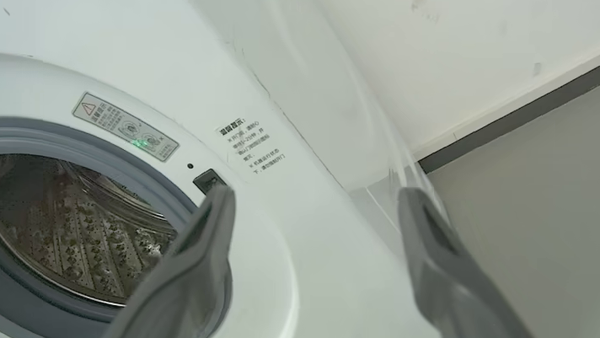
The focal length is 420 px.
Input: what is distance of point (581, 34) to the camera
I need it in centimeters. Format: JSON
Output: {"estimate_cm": 79.9}
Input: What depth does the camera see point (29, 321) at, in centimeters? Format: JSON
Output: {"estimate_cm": 50.8}
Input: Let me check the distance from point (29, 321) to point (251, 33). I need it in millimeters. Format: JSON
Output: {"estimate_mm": 454}
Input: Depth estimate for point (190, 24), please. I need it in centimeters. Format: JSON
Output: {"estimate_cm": 27.2}
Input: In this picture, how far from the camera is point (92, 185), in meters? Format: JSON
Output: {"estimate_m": 0.825}
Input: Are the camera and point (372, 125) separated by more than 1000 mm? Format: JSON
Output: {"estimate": false}
